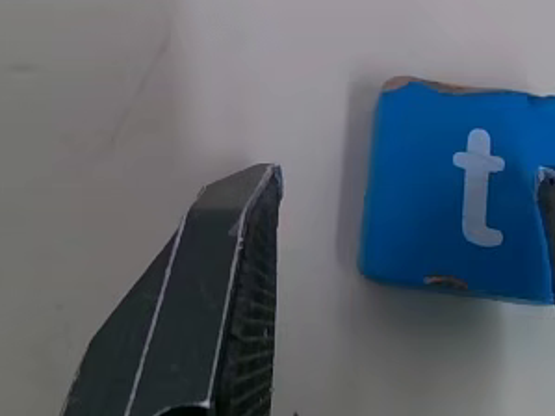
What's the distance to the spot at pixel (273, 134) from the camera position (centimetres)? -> About 11.4 centimetres from the camera.
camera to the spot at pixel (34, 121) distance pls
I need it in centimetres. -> 11.1 centimetres from the camera.
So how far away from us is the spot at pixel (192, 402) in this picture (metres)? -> The spot at pixel (192, 402) sits about 0.062 metres away.
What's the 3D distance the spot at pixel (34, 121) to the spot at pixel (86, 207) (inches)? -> 0.6 inches
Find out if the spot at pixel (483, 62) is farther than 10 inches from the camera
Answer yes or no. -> No
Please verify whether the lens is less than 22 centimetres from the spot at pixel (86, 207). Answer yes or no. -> Yes
